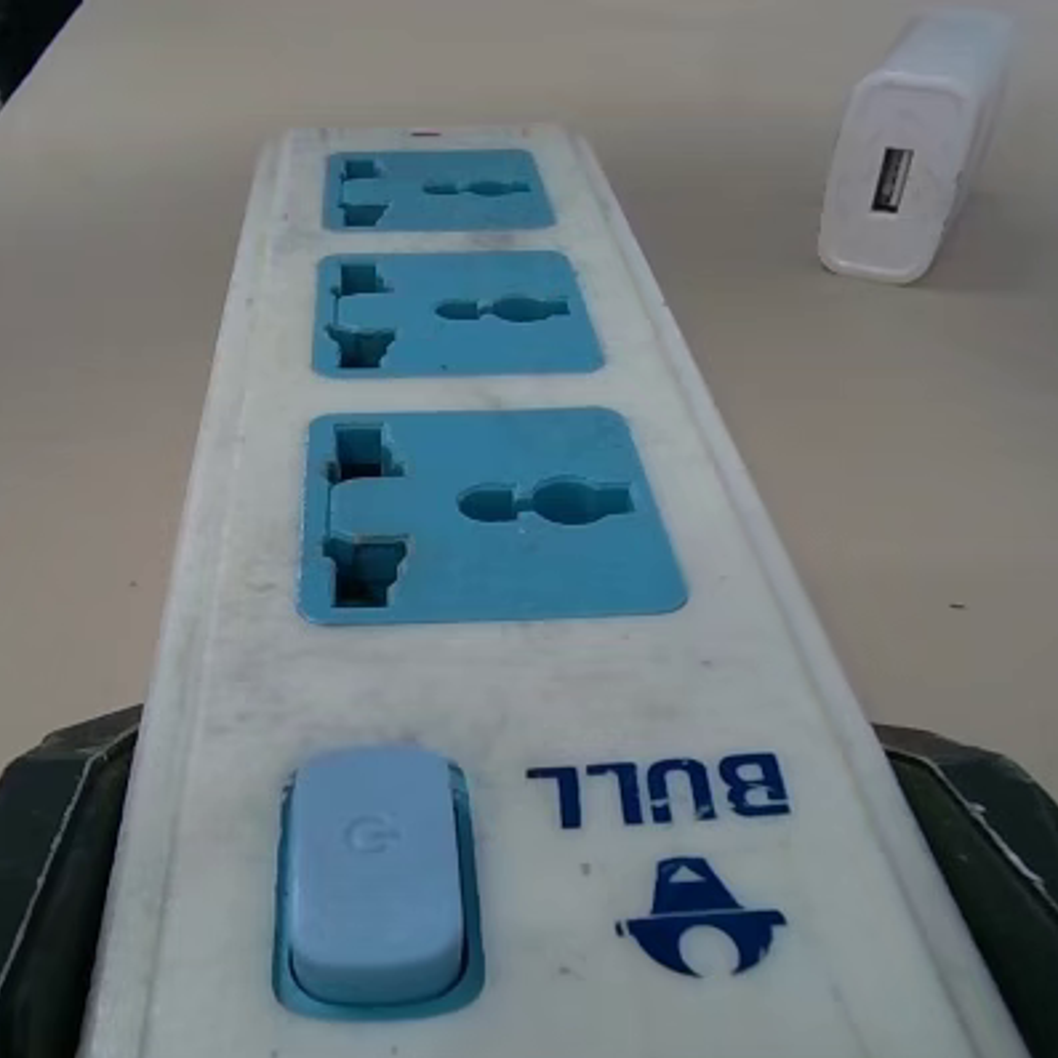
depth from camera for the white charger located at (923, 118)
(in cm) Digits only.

18.4

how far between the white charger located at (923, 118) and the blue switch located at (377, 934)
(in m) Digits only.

0.189

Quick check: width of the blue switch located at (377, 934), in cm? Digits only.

1.1

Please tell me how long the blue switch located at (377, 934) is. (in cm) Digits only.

1.6

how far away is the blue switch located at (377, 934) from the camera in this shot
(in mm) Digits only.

61

